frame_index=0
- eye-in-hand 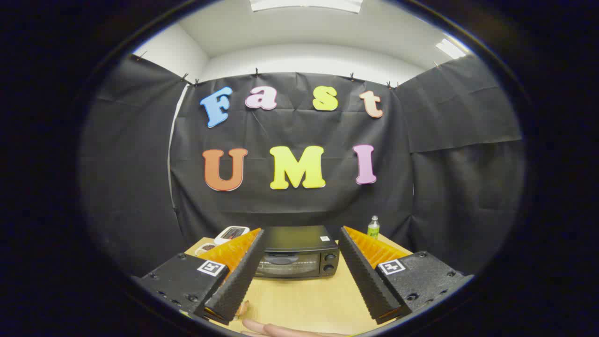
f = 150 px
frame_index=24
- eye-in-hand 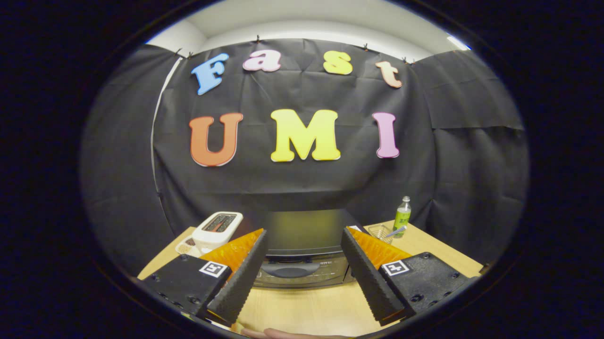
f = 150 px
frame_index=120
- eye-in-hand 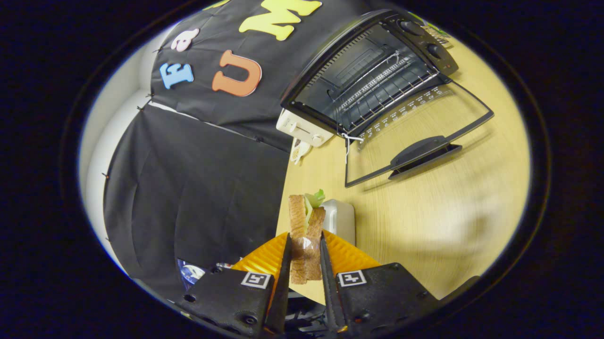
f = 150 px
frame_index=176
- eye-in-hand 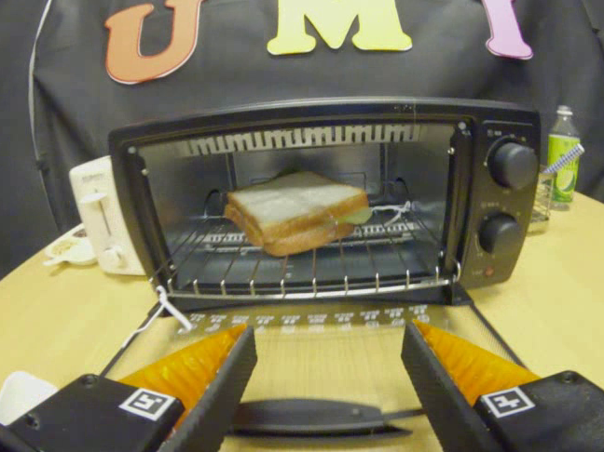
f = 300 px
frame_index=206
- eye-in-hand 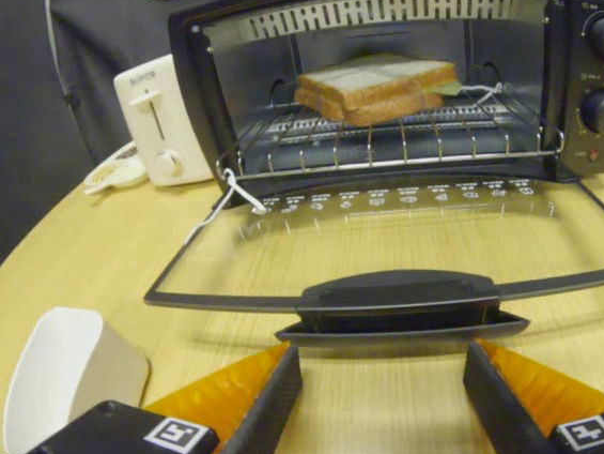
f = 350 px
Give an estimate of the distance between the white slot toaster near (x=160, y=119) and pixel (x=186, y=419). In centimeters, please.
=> 32.9cm
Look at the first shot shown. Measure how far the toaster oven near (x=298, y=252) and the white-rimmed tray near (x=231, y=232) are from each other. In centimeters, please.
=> 35.8cm
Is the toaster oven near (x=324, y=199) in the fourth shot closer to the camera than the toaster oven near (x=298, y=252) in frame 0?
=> yep
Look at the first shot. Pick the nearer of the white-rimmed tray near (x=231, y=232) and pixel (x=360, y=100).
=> the white-rimmed tray near (x=231, y=232)
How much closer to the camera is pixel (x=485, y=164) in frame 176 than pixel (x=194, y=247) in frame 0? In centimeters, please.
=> 36.8cm
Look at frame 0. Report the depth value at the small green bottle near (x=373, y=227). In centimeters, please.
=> 62.7cm
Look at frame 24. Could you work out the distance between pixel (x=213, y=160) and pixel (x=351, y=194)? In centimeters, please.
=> 72.7cm
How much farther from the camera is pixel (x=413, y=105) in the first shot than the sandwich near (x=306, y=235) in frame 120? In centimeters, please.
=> 76.7cm
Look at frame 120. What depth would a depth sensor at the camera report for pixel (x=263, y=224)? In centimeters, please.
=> 89.2cm
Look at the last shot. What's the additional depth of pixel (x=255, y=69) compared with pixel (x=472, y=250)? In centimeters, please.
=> 10.5cm
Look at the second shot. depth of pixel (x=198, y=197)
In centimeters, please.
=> 64.0cm
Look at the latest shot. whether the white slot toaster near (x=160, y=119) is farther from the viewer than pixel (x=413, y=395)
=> yep
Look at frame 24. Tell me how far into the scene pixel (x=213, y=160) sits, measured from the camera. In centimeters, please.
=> 65.1cm
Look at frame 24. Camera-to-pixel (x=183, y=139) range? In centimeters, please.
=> 60.6cm
